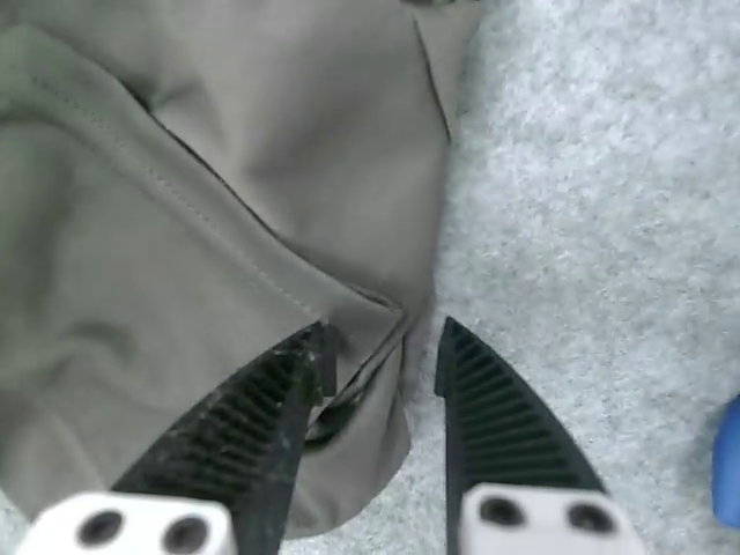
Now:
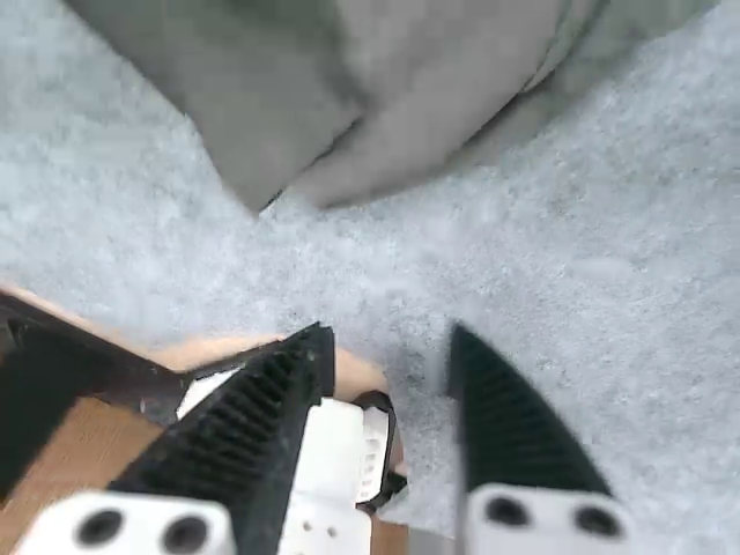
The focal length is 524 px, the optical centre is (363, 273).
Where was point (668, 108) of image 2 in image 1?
hidden
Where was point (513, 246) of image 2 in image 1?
[416, 523]
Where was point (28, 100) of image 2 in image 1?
out of view
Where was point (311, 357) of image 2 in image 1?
on the gripper
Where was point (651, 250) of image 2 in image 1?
hidden
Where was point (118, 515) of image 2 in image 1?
on the gripper
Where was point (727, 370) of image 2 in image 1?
out of view
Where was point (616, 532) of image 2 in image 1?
on the gripper
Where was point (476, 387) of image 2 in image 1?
on the gripper
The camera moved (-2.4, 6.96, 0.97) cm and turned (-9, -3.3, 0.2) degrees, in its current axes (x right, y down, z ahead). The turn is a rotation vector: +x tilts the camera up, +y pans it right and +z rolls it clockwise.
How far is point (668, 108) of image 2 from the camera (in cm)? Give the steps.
Match in image 1: hidden, so can't triangulate
Estimated depth ≈ 15.9 cm
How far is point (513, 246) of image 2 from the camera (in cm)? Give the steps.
Match in image 1: (416, 523)
Lens distortion: small
Without the rotation = (416, 523) rotated by (9, 3.3, -0.2) degrees = (443, 429)
Shift in y = 429 − 246 = 183 px
Pixels from centre = 429 − 273 = 156 px
Depth = (focal length × move down − pixels from centre × move ahead) / shift = (524 × 6.96 − 156 × 0.97) / 183 = (3647.04 − 151.32) / 183 = 3495.72 / 183 = 19.1 cm
